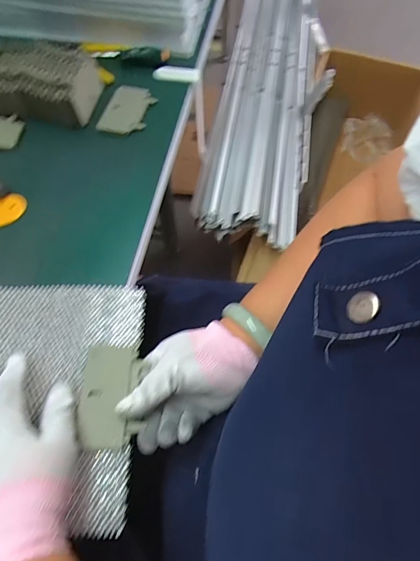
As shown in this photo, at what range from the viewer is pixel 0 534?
0.212m

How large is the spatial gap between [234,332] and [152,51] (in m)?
0.436

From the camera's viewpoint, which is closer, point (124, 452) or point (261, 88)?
point (124, 452)

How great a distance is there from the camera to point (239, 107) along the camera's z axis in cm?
69.4

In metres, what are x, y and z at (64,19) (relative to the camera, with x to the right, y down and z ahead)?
(-0.217, -0.388, 0.541)

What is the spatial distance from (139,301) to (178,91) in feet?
1.100

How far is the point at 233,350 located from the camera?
30.3cm

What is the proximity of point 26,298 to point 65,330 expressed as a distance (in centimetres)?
5.3

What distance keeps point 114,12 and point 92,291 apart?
16.75 inches

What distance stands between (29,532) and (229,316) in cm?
20.2

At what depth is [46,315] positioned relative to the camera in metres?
0.348

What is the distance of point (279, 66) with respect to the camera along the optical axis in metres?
0.767

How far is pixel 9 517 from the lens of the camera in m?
0.219

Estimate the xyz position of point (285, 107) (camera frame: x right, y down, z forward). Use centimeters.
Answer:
(14.9, -34.0, 71.5)

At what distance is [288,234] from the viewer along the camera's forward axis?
587mm

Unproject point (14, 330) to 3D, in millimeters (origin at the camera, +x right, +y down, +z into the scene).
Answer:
(-185, 47, 343)

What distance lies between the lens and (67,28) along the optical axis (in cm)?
55.3

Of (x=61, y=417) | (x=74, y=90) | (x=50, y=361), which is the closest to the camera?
(x=61, y=417)

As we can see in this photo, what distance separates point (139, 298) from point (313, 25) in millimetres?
919

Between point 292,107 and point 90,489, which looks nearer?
point 90,489

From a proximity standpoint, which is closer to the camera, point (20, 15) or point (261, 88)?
point (20, 15)

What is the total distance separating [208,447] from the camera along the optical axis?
0.314 metres

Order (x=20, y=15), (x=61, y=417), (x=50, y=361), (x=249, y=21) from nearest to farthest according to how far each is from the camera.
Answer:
(x=61, y=417), (x=50, y=361), (x=20, y=15), (x=249, y=21)
